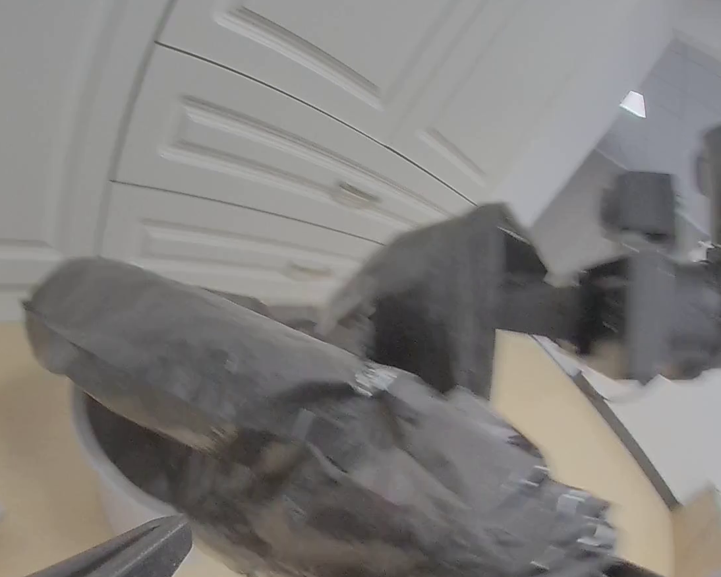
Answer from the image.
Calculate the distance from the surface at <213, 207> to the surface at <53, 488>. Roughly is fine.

The surface at <213, 207> and the surface at <53, 488> sit about 44 cm from each other.

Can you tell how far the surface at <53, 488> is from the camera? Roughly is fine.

The depth of the surface at <53, 488> is 27 cm.

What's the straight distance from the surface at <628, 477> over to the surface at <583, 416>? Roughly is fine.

The vector from the surface at <628, 477> to the surface at <583, 416> has a length of 42 cm.

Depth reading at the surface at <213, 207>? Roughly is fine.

In camera coordinates, the surface at <213, 207> has a depth of 50 cm.

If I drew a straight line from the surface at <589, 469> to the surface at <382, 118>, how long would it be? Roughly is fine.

Straight-line distance, the surface at <589, 469> to the surface at <382, 118>: 151 cm.

